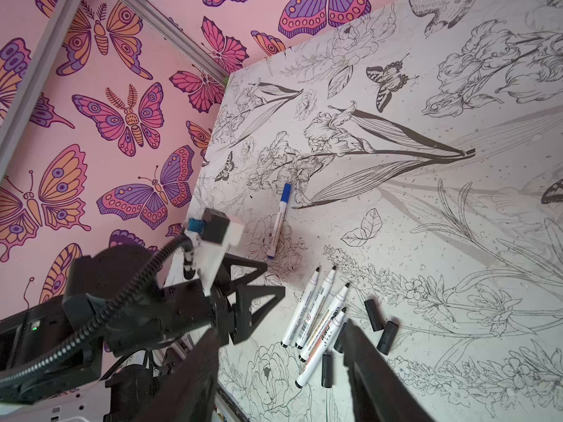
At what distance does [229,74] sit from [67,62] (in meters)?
0.419

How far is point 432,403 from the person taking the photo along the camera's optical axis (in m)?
0.254

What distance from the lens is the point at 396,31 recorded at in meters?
0.396

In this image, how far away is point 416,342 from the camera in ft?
0.904

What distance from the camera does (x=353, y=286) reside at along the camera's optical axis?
33.9cm

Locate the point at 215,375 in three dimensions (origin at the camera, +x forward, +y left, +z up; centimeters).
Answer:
(9.0, 2.5, -5.8)

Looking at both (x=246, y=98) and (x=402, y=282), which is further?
(x=246, y=98)

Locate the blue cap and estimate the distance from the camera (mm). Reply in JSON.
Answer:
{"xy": [286, 190], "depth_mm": 455}

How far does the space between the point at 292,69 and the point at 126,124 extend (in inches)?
17.99

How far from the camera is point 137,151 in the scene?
2.157ft

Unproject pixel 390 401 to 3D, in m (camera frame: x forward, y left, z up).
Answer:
(0.062, -0.028, -0.045)

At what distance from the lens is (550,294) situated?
220 millimetres

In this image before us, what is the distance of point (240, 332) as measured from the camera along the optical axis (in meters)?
0.290

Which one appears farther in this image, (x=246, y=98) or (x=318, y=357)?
(x=246, y=98)

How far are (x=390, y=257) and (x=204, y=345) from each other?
288 mm

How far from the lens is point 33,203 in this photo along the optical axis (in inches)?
20.75

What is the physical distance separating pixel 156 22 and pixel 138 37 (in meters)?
0.061

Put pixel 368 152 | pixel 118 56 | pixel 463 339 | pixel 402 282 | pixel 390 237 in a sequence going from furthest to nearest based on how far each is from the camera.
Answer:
pixel 118 56 → pixel 368 152 → pixel 390 237 → pixel 402 282 → pixel 463 339
